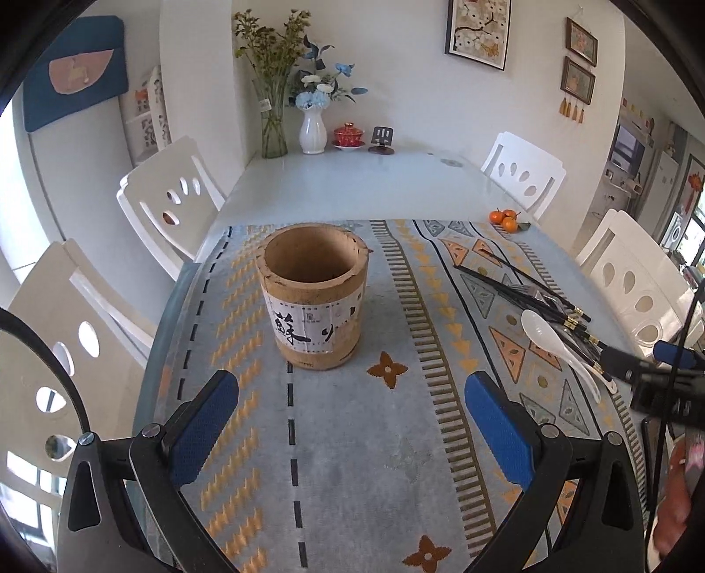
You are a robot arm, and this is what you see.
distance between the bamboo utensil holder at column 314, row 294 and the patterned table runner at column 353, row 463: 6.0in
the bamboo utensil holder at column 314, row 294 width across: 3.3in
longest side of the bamboo utensil holder at column 314, row 294: 5.7in
